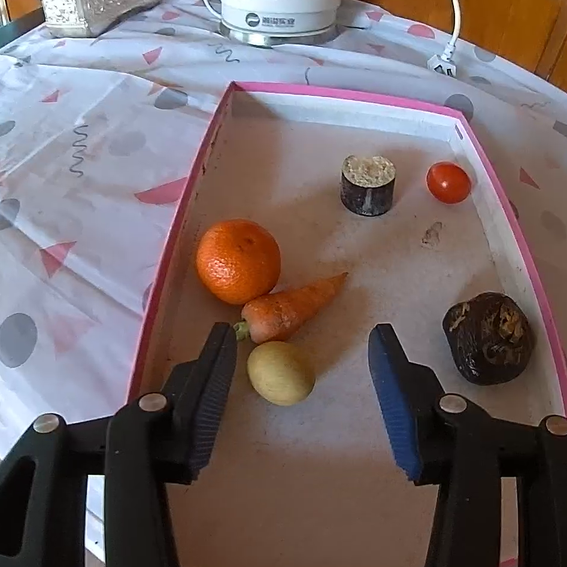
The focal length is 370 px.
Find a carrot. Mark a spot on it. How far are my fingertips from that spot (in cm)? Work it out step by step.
Where the fingertips would meet: pixel (300, 331), depth ≈ 13.1 cm
Carrot: pixel (272, 316), depth ≈ 15.2 cm
Ahead = object depth − fingertip depth = 15.2 − 13.1 = 2.1 cm
Right of the fingertips ≈ -1.2 cm
Down from the fingertips ≈ -0.1 cm
Straight-line distance = √(ahead² + right² + down²) = √(2.1² + (-1.2)² + (-0.1)²) = 2.4 cm
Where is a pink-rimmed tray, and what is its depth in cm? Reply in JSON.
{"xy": [302, 503], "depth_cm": 12.0}
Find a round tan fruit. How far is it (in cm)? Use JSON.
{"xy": [278, 370], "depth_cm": 13.5}
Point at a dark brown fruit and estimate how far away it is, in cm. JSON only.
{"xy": [488, 332], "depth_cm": 15.0}
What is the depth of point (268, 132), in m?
0.27
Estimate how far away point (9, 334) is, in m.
0.15
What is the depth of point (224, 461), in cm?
12.8
